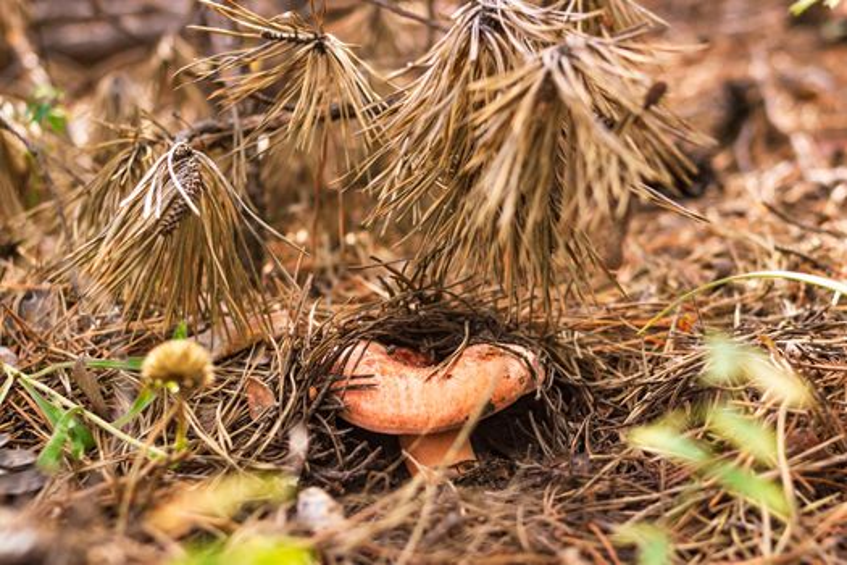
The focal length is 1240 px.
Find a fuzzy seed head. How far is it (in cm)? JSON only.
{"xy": [178, 367], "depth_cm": 41.3}
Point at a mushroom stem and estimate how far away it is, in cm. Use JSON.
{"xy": [434, 451], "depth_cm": 48.1}
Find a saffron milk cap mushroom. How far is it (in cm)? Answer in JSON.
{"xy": [433, 394], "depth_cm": 46.0}
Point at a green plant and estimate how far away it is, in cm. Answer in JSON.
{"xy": [723, 439], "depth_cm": 46.3}
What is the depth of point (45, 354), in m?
0.532
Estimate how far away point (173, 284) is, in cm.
49.1
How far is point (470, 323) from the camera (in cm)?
51.8
